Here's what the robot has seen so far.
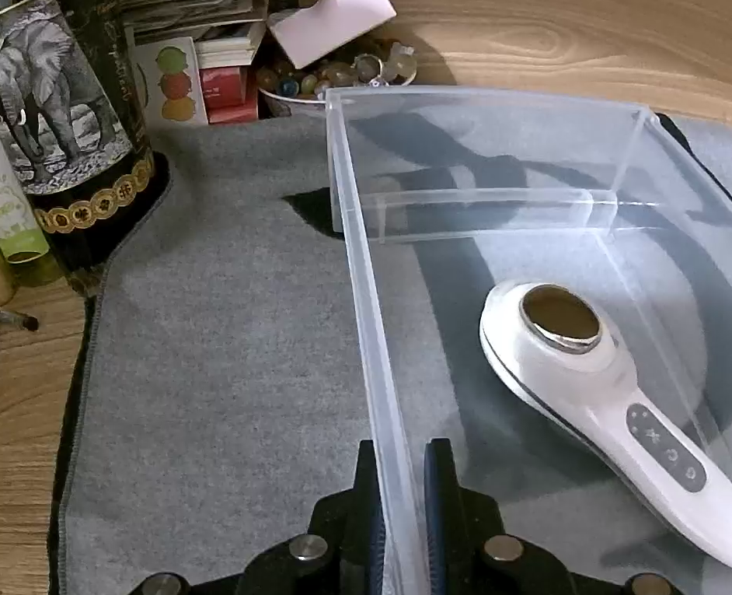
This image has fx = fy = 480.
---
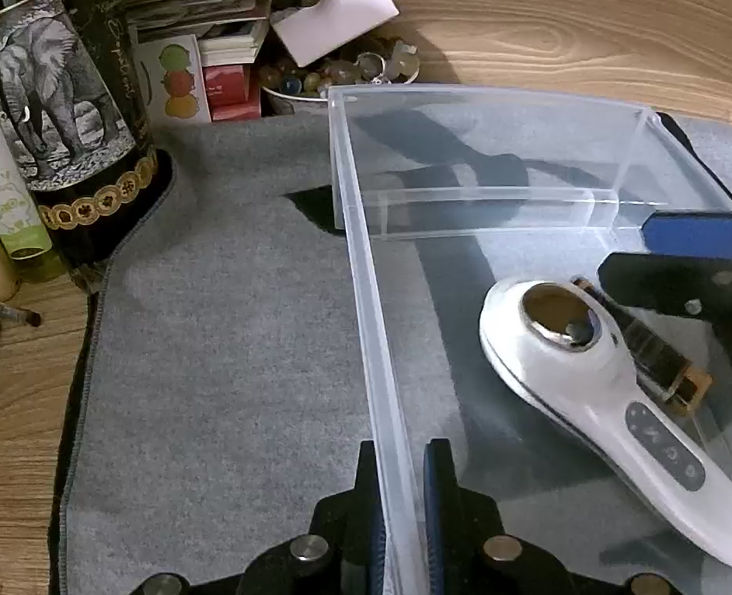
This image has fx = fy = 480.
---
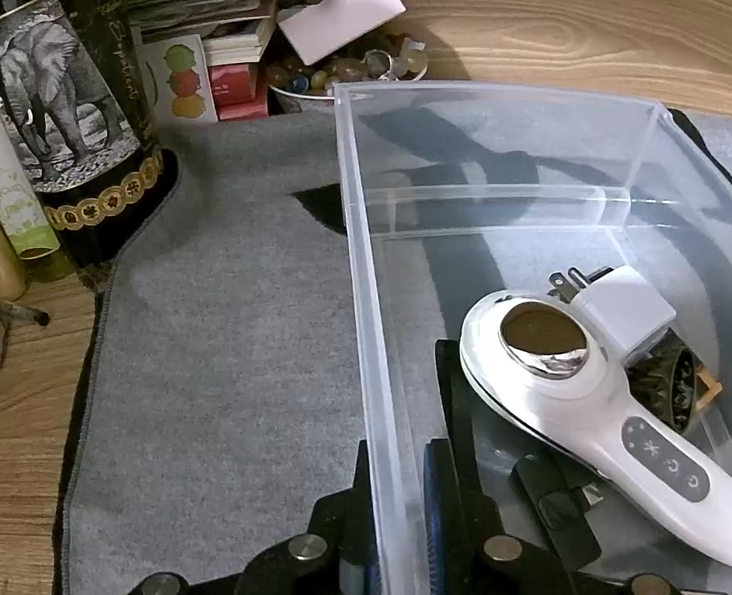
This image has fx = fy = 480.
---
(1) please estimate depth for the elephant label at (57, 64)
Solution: 14.1cm
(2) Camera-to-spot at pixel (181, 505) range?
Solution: 15.2cm
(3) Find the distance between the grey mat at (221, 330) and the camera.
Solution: 20.1cm
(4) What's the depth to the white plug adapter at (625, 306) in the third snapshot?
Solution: 15.5cm
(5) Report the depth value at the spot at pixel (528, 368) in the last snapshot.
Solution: 14.2cm
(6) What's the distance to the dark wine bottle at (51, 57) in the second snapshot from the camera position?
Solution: 13.7cm
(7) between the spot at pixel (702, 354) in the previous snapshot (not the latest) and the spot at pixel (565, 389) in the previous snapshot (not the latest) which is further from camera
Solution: the spot at pixel (702, 354) in the previous snapshot (not the latest)
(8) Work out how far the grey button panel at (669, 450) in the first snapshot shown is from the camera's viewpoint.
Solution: 13.6cm
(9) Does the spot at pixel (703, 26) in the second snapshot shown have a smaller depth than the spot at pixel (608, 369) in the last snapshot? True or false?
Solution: false
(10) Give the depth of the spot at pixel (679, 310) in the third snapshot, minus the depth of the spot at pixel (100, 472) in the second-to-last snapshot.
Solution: 3.6cm
